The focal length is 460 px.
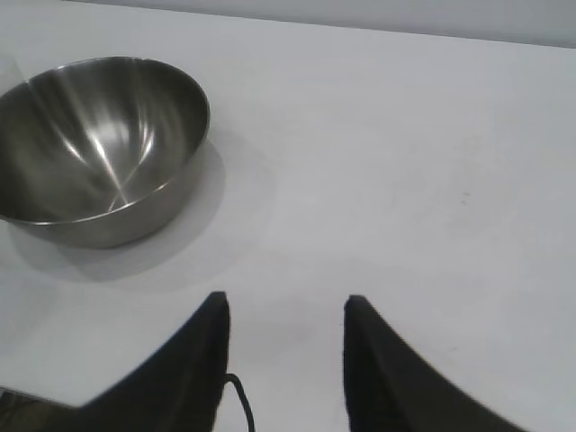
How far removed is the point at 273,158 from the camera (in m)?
0.479

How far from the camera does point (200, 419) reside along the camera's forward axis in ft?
0.279

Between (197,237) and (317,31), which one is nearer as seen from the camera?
(197,237)

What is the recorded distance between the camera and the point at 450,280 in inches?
14.95

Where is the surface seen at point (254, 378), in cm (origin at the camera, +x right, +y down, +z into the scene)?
(-2.6, 12.4, 33.4)

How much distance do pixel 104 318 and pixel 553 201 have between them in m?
0.406

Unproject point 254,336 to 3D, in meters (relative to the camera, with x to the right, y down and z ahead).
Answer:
(-0.028, 0.100, 0.355)

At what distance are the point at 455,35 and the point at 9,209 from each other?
58.2 centimetres

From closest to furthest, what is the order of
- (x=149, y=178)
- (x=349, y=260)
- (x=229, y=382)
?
1. (x=229, y=382)
2. (x=349, y=260)
3. (x=149, y=178)

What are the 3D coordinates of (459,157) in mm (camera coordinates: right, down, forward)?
(171, -50, 470)

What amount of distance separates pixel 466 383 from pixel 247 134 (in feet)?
1.046

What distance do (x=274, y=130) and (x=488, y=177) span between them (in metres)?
0.224

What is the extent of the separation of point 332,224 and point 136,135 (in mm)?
230

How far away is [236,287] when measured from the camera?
38.3cm

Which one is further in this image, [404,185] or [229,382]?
[404,185]

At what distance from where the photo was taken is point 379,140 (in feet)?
1.608

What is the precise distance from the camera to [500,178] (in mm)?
450

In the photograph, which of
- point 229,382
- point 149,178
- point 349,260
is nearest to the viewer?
point 229,382

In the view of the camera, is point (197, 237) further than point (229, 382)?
Yes

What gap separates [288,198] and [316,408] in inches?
7.60

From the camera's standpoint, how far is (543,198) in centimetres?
43.2

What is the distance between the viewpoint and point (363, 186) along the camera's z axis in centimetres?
44.9

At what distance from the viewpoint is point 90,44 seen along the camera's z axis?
0.631 m
